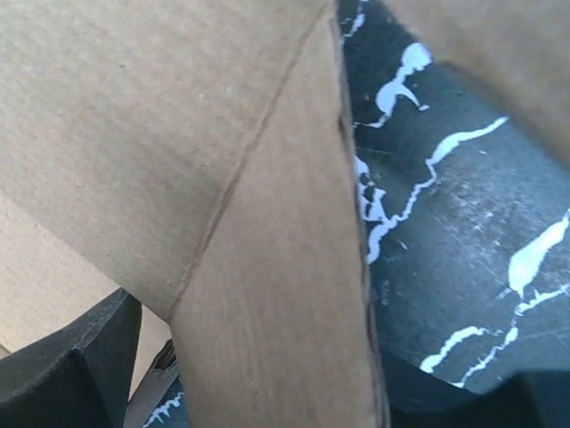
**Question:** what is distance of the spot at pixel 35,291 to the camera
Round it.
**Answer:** 20 cm

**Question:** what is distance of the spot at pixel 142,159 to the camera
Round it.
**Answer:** 10 cm

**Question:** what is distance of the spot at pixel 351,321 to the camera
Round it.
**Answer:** 7 cm

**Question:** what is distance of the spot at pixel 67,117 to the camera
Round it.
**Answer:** 10 cm

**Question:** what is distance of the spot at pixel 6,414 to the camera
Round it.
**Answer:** 6 cm

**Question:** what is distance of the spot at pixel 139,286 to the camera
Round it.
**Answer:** 11 cm

